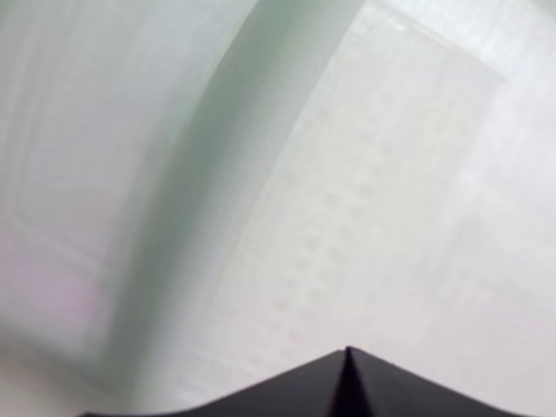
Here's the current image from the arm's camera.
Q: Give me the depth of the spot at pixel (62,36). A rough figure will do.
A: 50 cm
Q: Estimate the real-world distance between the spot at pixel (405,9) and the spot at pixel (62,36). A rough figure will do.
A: 50 cm
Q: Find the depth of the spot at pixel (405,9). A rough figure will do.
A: 50 cm
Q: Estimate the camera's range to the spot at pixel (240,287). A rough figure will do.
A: 54 cm
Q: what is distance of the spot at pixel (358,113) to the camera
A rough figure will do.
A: 52 cm
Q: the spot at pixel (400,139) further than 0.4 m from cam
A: Yes
